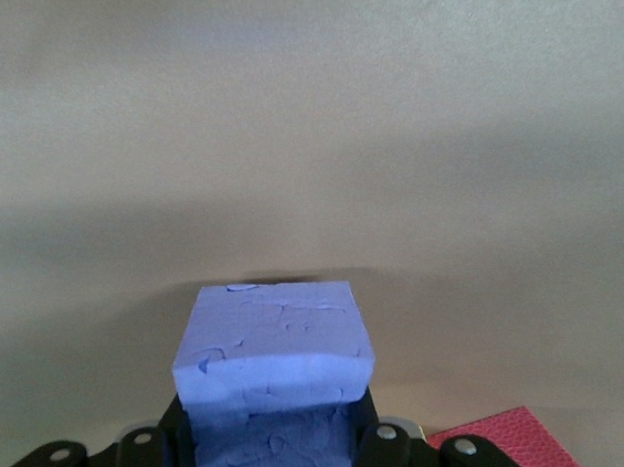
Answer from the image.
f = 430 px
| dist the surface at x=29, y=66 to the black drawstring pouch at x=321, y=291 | black drawstring pouch not visible |
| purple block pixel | x=271, y=378 |
